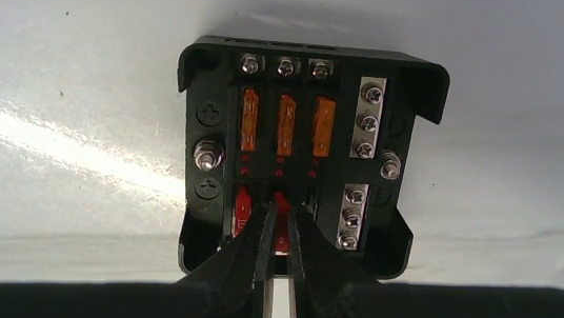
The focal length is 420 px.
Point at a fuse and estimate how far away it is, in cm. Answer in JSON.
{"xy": [287, 103], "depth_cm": 13.3}
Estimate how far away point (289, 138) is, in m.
0.137
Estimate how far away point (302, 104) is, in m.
0.138
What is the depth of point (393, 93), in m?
0.142
